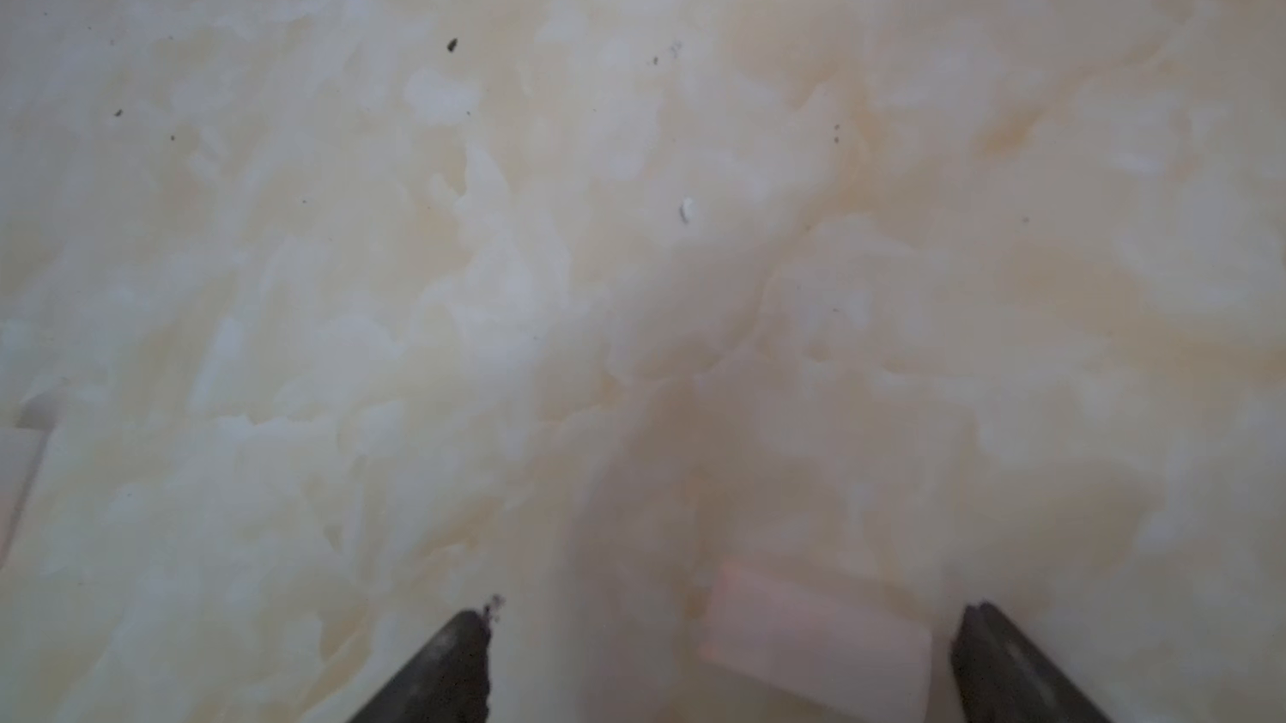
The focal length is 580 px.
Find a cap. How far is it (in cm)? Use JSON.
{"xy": [821, 649], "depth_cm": 10.3}
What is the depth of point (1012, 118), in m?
0.118
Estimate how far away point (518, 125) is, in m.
0.147
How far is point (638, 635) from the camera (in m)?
0.110
